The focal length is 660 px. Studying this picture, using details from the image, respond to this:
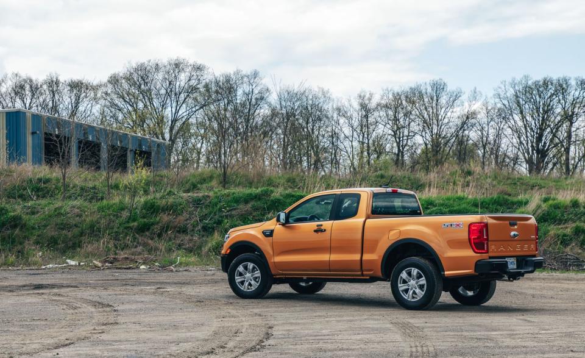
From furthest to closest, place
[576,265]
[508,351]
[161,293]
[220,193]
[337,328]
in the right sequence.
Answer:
[220,193]
[576,265]
[161,293]
[337,328]
[508,351]

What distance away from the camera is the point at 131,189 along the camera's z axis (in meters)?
26.5

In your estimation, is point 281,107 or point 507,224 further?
point 281,107

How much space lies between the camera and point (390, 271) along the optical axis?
34.9 ft

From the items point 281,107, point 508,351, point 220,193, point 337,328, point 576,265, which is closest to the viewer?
point 508,351

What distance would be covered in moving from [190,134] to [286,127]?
34.7 feet

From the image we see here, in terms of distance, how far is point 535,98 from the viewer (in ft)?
173

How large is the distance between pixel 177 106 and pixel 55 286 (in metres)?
47.6

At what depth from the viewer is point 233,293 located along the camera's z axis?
13.0 metres

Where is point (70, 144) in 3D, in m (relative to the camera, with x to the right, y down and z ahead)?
(-9.47, -1.48, 28.23)

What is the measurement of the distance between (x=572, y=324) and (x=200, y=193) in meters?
18.4

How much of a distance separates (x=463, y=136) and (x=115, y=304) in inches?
1809

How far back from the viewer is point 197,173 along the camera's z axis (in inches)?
1115

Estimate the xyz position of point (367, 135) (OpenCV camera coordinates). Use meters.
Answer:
(6.28, -3.66, 55.25)

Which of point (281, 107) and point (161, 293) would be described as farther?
point (281, 107)

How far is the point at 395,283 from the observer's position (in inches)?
404

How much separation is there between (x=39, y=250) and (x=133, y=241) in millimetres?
2983

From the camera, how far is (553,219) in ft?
73.5

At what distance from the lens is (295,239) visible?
1158cm

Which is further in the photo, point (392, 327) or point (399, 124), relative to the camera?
point (399, 124)

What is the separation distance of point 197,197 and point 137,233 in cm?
312

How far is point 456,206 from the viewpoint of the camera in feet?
79.0

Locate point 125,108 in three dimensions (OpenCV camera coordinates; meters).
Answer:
(-15.31, -6.47, 60.59)
